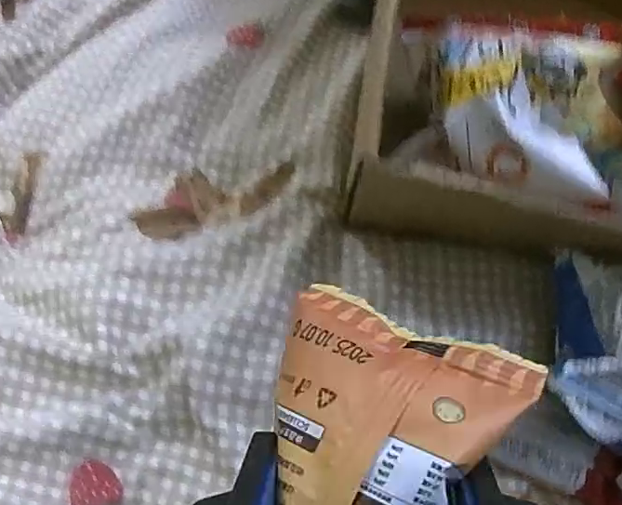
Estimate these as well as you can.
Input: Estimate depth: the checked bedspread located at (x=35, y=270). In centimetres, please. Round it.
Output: 24
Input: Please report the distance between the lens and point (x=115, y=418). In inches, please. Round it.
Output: 8
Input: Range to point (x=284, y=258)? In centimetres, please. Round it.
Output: 24
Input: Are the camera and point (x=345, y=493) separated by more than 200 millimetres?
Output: No.
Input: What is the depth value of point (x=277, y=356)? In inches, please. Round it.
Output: 9
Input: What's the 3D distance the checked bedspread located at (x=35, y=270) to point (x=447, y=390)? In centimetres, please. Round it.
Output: 20
